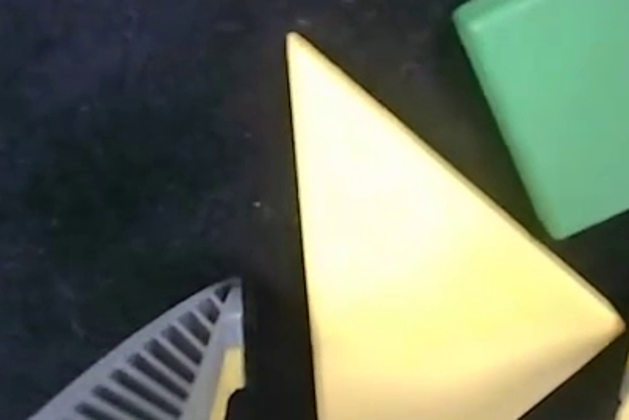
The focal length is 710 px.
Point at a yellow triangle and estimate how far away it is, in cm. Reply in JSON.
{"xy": [450, 320], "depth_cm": 10.7}
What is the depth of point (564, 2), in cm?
8.4
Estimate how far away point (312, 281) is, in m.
0.106
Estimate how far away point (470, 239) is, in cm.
10.3
